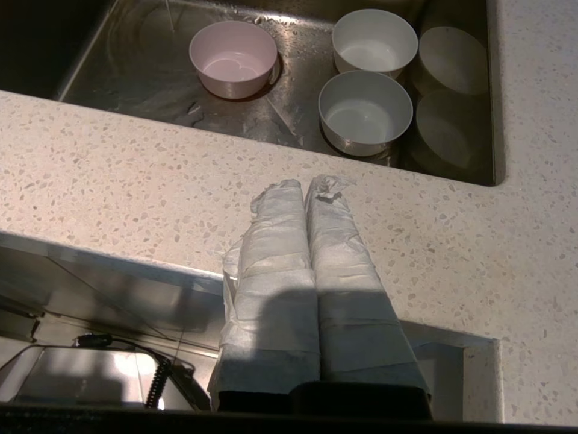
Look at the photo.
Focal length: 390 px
(1) Could you figure out which of point (90, 124) and point (528, 129) is farther away?
Solution: point (528, 129)
(2) Could you figure out which of point (86, 248) and point (544, 100) is farther away?
Solution: point (544, 100)
(3) Could you figure out which of point (305, 96) and point (169, 168) is farther away?
Solution: point (305, 96)
(4) Where along the depth axis is point (451, 293), counting from the camera? (Unit: centimeters)
Solution: 23.0 centimetres
(5) Q: distance between point (169, 168) and point (305, 96)? (Unit: centimeters)
Solution: 35.2 centimetres
(6) Point (528, 129) from point (86, 248), distance? (Unit: centimeters)
Solution: 30.9 centimetres
